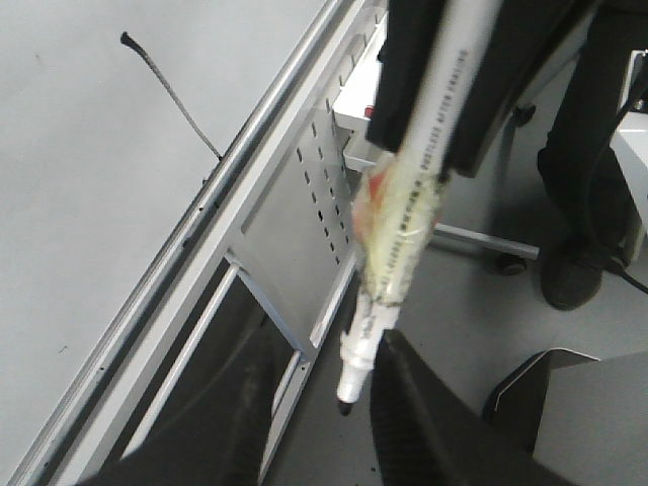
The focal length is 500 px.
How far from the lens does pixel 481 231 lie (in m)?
1.28

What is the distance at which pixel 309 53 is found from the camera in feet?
1.70

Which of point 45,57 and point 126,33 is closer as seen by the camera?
point 45,57

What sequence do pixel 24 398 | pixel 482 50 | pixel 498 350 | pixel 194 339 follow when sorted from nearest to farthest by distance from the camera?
pixel 482 50, pixel 24 398, pixel 194 339, pixel 498 350

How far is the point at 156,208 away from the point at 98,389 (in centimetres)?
13.3

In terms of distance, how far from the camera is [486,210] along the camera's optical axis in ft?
4.29

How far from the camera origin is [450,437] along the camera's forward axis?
0.07 metres

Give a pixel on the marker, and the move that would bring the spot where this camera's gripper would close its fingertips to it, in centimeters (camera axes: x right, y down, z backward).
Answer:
(405, 203), offset (1.4, -3.6, 3.1)

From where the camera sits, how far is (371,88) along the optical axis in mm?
653

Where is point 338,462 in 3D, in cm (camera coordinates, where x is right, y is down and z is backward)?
(2.9, 49.5, -104.1)

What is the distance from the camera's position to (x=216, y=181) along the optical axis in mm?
418

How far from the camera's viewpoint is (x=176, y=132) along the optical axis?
14.29 inches

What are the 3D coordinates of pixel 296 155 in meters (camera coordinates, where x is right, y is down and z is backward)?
(-0.032, -0.076, -0.563)

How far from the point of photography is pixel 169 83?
0.34 m

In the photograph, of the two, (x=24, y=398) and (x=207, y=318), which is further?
(x=207, y=318)

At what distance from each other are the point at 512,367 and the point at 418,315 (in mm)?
228

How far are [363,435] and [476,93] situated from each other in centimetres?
109.0
